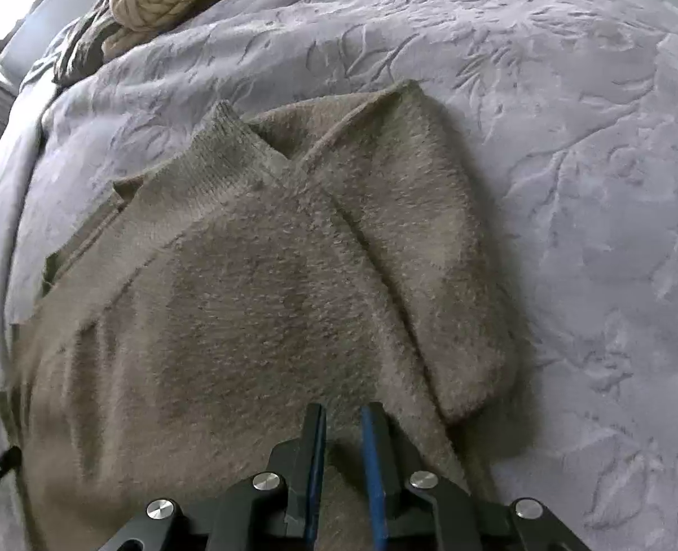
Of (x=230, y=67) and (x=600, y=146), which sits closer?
(x=600, y=146)

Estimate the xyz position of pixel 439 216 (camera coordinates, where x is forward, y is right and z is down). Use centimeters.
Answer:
(12.3, 3.7, -2.2)

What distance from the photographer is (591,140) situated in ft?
0.368

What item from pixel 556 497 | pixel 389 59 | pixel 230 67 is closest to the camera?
pixel 556 497

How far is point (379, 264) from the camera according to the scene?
0.130 meters

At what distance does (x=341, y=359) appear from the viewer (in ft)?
0.396

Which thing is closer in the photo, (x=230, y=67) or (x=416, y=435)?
(x=416, y=435)

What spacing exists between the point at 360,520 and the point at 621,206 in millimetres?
158

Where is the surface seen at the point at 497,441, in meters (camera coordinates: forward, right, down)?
(0.098, 0.055, 0.055)

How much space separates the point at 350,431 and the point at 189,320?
86mm

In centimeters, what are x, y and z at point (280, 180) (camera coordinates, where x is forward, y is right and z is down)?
(15.5, -2.7, -4.5)

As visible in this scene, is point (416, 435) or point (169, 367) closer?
point (416, 435)

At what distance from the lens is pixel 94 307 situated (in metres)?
0.176

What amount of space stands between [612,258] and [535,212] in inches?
1.40

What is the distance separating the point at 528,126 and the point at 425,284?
9.0cm

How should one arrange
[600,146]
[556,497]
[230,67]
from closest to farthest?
[556,497] < [600,146] < [230,67]

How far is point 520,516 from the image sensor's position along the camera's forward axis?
55mm

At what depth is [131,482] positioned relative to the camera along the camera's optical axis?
127 mm

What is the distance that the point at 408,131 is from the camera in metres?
0.140

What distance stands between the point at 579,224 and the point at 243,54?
23.1cm

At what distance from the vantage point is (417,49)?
0.522 feet

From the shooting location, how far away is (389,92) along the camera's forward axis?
0.478ft

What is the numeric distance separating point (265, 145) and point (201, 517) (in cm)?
16.3
